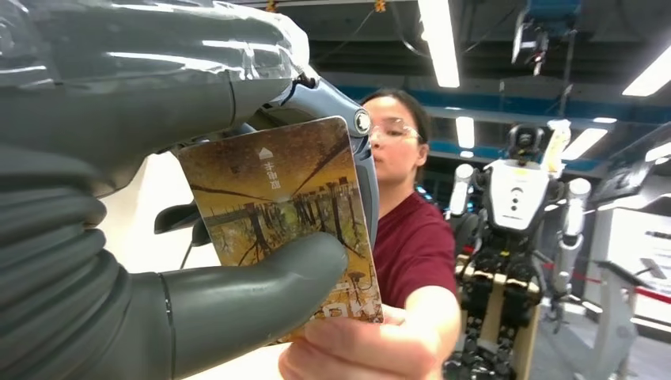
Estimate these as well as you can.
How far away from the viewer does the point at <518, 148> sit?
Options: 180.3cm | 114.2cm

180.3cm

